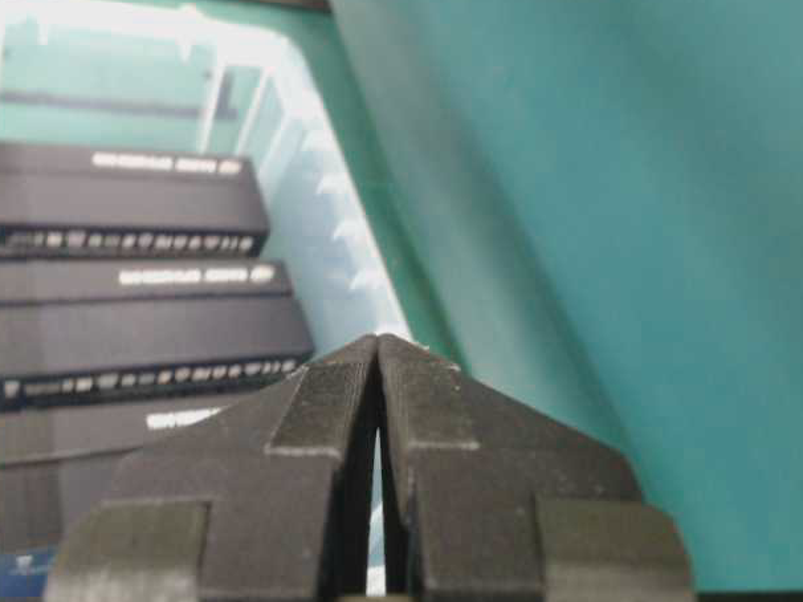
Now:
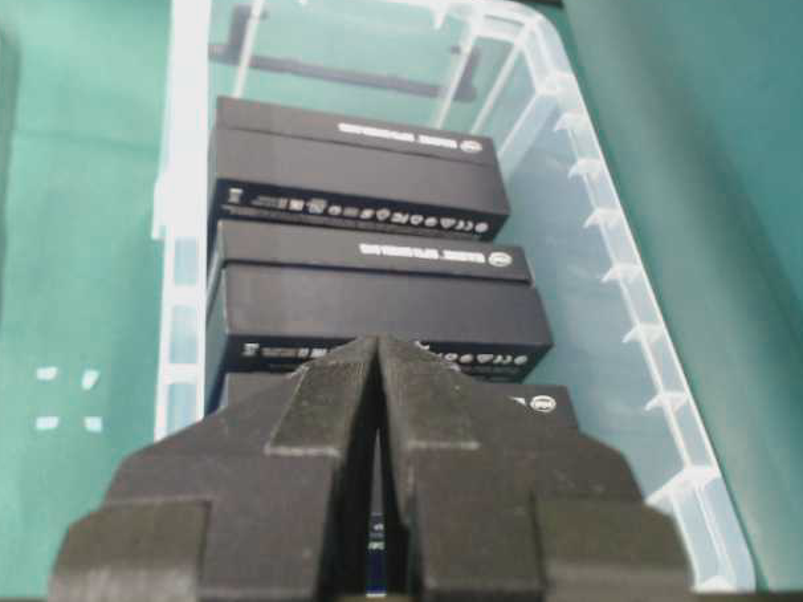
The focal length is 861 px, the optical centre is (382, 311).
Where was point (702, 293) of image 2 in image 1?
[472, 282]
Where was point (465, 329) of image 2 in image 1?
[231, 344]
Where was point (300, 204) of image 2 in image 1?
[57, 239]
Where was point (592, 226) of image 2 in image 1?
[340, 238]
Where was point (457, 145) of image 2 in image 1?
[216, 167]
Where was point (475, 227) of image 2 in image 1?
[239, 244]
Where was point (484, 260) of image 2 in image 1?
[246, 277]
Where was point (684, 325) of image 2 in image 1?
[458, 313]
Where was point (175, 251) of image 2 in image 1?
out of view
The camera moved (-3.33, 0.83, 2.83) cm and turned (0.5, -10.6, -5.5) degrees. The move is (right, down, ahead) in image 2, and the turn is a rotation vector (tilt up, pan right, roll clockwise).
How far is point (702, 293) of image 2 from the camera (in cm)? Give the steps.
In image 1: (472, 282)
Lens distortion: small
Without the rotation = (472, 282) rotated by (-0.5, 10.6, 5.5) degrees = (640, 306)
Disparity in x = 640 - 702 = -62 px
Pixels from centre = 640 - 382 = 258 px
Depth = (focal length · move right - pixels from centre · move ahead) / disparity = (861 · (-3.33) - 258 · 2.83) / (-62) = (-2867.13 - 730.14) / (-62) = -3597.27 / (-62) = 58.0 cm
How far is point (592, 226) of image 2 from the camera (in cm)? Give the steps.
In image 1: (340, 238)
Lens distortion: small
Without the rotation = (340, 238) rotated by (-0.5, 10.6, 5.5) degrees = (507, 249)
Disparity in x = 507 - 592 = -85 px
Pixels from centre = 507 - 382 = 125 px
Depth = (focal length · move right - pixels from centre · move ahead) / disparity = (861 · (-3.33) - 125 · 2.83) / (-85) = (-2867.13 - 353.75) / (-85) = -3220.88 / (-85) = 37.9 cm
